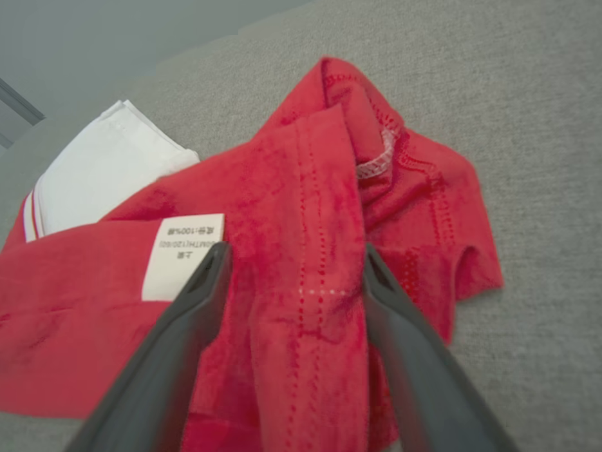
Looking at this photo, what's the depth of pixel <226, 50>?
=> I'd estimate 0.289 m.
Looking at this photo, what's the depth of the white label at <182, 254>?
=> I'd estimate 0.113 m.
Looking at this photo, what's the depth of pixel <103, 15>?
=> I'd estimate 0.616 m.
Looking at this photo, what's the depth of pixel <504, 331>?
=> I'd estimate 0.095 m.
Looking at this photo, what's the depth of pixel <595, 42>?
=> I'd estimate 0.137 m.
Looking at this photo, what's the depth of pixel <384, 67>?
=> I'd estimate 0.179 m.
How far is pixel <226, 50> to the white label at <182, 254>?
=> Close to 0.249 m.
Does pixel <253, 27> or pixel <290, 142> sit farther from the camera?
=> Looks like pixel <253, 27>.
